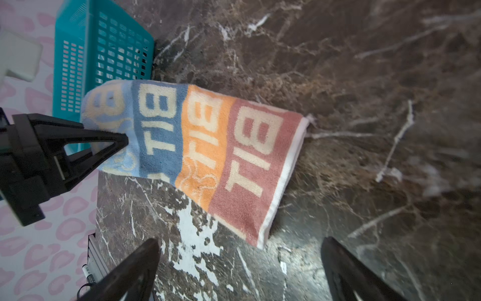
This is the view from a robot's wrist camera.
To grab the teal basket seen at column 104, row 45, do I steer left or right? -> Left.
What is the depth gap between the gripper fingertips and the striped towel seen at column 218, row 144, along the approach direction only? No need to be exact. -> Looks like 11 centimetres.
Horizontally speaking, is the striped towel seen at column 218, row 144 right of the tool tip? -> No.
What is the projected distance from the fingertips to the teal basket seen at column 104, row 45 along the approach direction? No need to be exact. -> 23 centimetres forward.
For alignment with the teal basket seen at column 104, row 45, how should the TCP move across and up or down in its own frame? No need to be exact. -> Shift 20 centimetres left and 11 centimetres up.
